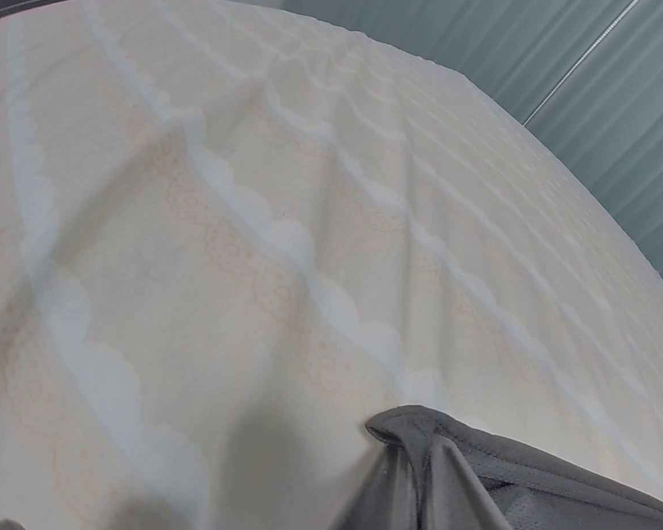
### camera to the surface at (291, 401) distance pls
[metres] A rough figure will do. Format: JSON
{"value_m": 0.09}

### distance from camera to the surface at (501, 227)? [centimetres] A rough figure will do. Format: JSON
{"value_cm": 21}

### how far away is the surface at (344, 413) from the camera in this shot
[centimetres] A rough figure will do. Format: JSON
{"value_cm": 9}

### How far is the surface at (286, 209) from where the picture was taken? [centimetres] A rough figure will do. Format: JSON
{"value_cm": 14}

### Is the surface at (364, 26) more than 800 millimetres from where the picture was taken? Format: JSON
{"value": true}

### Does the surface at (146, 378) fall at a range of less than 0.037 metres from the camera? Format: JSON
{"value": false}

